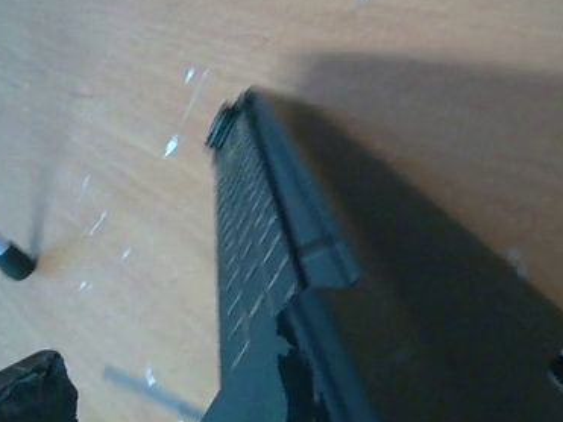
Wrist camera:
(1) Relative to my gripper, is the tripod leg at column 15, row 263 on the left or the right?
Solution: left
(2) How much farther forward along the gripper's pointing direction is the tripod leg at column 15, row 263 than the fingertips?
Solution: approx. 254 millimeters
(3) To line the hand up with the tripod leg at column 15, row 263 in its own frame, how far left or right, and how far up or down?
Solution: 229 millimeters left, then 161 millimeters down
